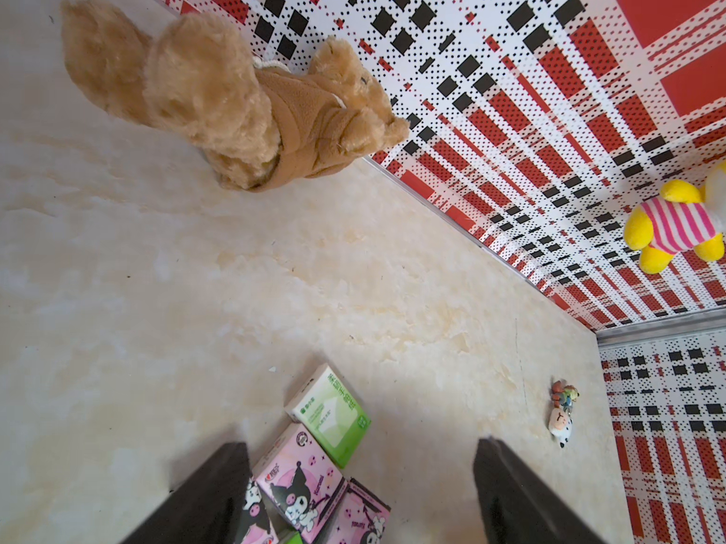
What move in the plane normal to the approach direction makes the tool tip face the brown plush bear at pixel (276,127) head-on, in centimetres? Roughly is fine.
Answer: left 7 centimetres, up 7 centimetres
What move in the plane normal to the approach direction makes the tool tip face the pink pack at pixel (301,482) head-on, in centimetres? Roughly is fine.
Answer: left 5 centimetres, down 18 centimetres
With respect to the gripper, is the green-and-white pack at pixel (323,405) located on the left or on the right?
Answer: left
What's the camera depth reading for the pink pack at pixel (301,482), in centimetres? Roughly is fine.
Answer: 27 centimetres
